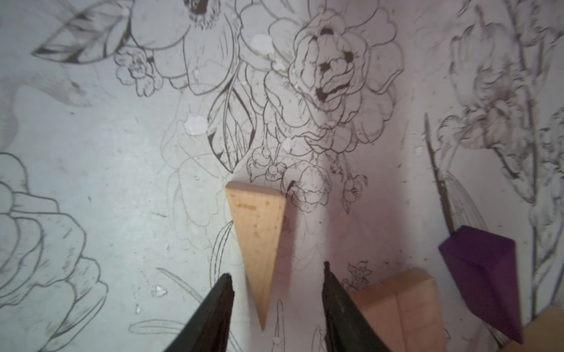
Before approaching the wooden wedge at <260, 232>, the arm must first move 0 inches left and 1 inch up.
